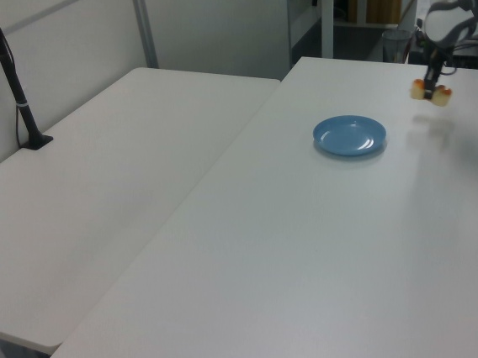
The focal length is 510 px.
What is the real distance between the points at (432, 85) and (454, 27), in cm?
26.3
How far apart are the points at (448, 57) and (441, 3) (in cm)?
22.7
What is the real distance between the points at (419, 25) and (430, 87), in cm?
16.5
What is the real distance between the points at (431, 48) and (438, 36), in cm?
17.0
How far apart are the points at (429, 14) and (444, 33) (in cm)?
5.7
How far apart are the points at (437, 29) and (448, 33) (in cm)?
2.6
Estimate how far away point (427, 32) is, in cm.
116.9
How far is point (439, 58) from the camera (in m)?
1.322
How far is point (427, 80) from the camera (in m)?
1.348
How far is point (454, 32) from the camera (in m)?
1.122
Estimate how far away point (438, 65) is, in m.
1.341
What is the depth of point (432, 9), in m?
1.146
